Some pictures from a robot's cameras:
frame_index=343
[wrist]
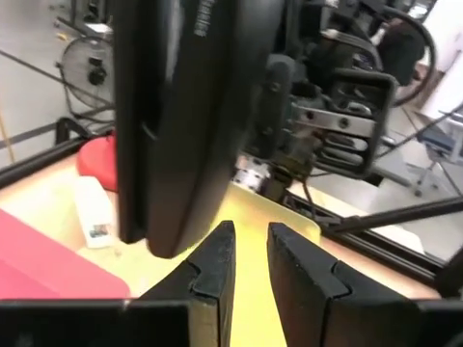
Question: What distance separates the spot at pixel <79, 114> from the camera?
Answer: 254.6 cm

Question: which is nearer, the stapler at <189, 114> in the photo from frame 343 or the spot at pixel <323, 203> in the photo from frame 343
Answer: the stapler at <189, 114> in the photo from frame 343

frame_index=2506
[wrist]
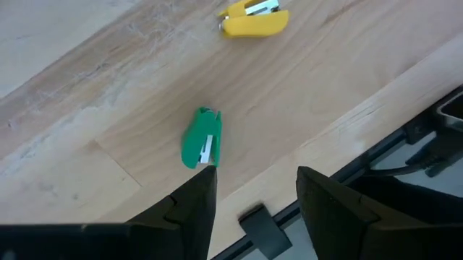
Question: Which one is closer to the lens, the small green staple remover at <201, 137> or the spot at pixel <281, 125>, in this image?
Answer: the small green staple remover at <201, 137>

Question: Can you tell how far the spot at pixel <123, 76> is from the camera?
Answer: 14.5 cm

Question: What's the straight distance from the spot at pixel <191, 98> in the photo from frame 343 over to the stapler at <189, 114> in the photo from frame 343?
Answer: 0.6 cm

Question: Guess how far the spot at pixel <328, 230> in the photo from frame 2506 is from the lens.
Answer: 7.6 cm

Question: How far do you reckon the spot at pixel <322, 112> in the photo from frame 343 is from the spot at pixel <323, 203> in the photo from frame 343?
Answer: 56.8 cm

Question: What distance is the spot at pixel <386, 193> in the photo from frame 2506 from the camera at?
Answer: 20.8 cm

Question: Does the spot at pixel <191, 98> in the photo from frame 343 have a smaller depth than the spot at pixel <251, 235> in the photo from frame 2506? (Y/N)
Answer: Y

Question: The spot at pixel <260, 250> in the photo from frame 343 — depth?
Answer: 51.6 cm

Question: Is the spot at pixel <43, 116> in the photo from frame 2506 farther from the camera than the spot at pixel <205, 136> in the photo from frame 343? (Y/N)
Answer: Y

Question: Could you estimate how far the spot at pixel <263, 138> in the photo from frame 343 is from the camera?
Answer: 18.5 cm

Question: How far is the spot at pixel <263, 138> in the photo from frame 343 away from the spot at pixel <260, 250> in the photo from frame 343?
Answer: 36.4 cm

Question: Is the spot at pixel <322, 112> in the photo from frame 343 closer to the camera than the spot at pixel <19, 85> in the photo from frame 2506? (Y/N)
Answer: N

